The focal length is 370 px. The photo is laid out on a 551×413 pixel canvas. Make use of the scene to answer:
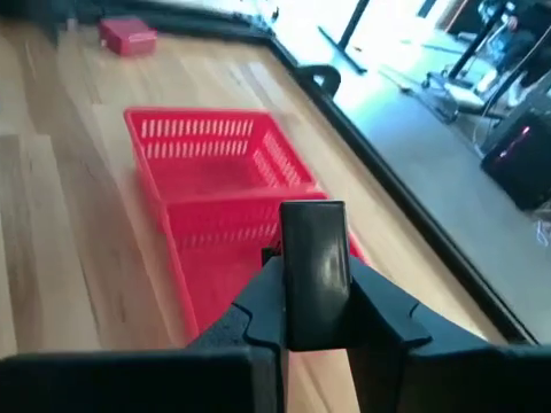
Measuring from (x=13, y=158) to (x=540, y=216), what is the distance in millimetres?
3054

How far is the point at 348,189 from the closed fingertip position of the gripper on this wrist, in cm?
37.3

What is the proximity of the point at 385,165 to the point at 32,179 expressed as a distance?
1.343 ft

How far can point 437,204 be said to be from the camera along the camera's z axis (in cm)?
217.8

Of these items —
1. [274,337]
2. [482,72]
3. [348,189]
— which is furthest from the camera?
[482,72]

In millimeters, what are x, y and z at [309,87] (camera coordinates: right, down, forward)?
(55, -193, 602)

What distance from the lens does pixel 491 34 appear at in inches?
135.67

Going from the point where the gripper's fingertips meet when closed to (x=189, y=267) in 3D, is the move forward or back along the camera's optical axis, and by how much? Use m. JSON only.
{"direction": "forward", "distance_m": 0.200}

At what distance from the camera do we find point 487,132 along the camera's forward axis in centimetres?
318.8

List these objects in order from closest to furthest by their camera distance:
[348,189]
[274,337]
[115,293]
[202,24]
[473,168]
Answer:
[274,337], [115,293], [348,189], [202,24], [473,168]

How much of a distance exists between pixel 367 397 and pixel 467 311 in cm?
37.8

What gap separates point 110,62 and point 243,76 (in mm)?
190

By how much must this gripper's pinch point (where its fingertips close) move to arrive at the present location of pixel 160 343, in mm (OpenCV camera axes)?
(-95, 79, 155)

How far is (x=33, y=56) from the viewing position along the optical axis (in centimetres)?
42.0

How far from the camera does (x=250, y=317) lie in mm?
69

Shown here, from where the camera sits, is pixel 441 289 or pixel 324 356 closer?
pixel 324 356

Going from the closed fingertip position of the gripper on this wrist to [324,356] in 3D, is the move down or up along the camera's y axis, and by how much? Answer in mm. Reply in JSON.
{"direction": "down", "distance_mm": 104}

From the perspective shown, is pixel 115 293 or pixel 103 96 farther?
pixel 103 96

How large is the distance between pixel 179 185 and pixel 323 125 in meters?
0.271

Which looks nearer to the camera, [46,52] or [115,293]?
[115,293]

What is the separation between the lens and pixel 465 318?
1.271ft

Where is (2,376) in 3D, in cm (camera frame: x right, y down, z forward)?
(-2.6, 1.6, 3.6)

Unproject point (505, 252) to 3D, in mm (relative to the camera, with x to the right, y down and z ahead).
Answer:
(1326, 268, 2097)

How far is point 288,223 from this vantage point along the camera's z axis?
9.0 centimetres

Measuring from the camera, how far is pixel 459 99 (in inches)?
129.96

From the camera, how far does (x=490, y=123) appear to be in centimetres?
332.7

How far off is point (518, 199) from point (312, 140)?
2616mm
